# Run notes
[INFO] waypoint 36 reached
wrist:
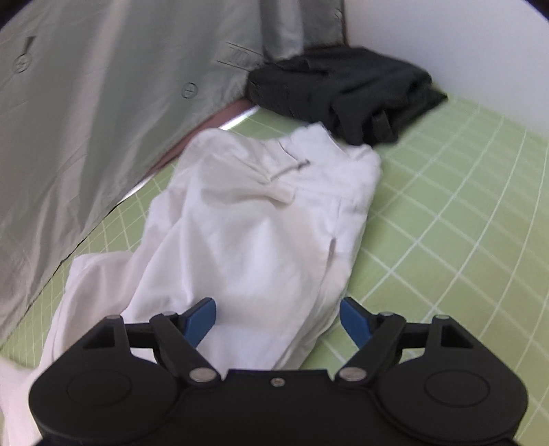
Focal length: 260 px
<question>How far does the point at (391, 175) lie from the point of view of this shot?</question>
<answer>25.5 centimeters</answer>
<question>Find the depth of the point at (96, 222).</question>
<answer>35.4 centimeters</answer>
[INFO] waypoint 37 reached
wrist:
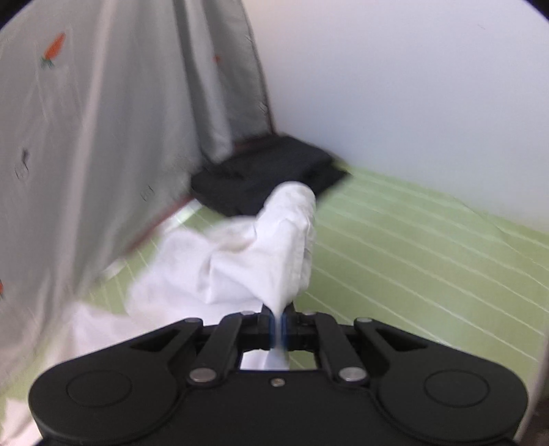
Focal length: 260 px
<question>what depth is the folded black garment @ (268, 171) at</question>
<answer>48.0 centimeters</answer>
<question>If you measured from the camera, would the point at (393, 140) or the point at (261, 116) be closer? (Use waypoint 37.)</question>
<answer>The point at (393, 140)</answer>
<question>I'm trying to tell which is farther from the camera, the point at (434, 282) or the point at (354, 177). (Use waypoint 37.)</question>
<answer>The point at (354, 177)</answer>
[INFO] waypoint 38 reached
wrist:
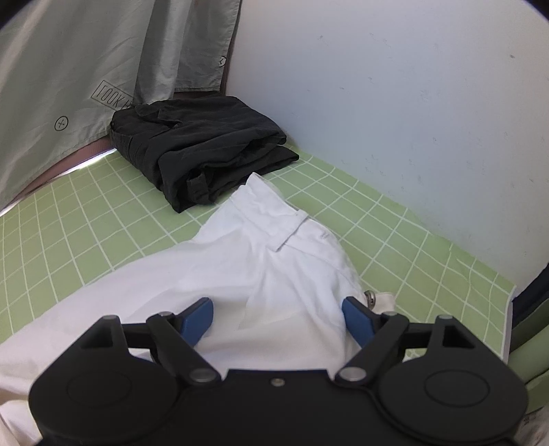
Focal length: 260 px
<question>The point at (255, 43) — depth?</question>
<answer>38.7 centimeters</answer>
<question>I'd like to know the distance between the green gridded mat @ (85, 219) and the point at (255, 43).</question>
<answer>42.1 centimeters</answer>
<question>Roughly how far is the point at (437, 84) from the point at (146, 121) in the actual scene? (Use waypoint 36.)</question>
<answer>53.2 centimeters</answer>
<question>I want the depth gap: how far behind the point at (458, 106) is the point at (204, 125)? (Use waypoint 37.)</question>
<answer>24.8 centimeters</answer>
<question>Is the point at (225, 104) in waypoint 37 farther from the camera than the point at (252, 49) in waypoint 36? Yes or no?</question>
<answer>Yes</answer>
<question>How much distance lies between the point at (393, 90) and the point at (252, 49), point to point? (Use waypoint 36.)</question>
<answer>25.2 centimeters</answer>
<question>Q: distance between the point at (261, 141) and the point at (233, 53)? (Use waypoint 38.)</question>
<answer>25.8 centimeters</answer>
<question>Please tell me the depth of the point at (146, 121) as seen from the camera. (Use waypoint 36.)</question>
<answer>33.2 centimeters</answer>
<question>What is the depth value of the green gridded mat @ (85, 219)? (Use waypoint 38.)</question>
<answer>26.2 centimeters</answer>
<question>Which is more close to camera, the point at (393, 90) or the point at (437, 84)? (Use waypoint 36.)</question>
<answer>The point at (393, 90)</answer>
